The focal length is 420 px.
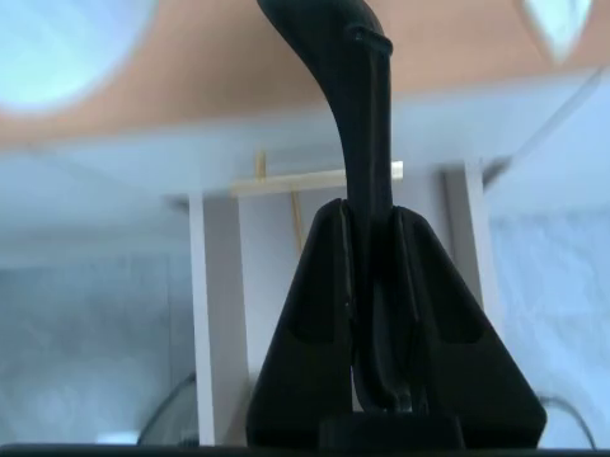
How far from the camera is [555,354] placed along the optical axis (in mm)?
846

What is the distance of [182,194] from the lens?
451mm

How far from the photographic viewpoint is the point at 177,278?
1056 mm

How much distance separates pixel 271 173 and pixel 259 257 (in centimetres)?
27.4

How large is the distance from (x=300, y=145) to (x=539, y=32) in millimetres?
184

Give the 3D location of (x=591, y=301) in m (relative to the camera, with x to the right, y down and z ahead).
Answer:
(0.612, 0.157, 0.839)

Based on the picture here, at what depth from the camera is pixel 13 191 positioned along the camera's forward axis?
373 millimetres

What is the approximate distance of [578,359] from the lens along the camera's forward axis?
83.7cm

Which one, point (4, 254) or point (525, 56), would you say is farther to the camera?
point (4, 254)

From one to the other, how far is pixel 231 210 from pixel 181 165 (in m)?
0.274

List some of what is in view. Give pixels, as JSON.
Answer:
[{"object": "black utensil", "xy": [362, 114]}]

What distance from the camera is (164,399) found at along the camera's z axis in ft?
3.437

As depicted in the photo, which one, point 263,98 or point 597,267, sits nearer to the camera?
point 263,98

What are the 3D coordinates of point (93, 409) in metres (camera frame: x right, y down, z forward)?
(-0.525, 0.452, 1.081)

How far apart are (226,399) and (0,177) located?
1.141 ft

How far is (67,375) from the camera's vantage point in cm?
109.4

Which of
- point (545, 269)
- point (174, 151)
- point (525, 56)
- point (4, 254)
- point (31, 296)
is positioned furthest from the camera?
point (31, 296)

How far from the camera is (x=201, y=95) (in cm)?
24.9
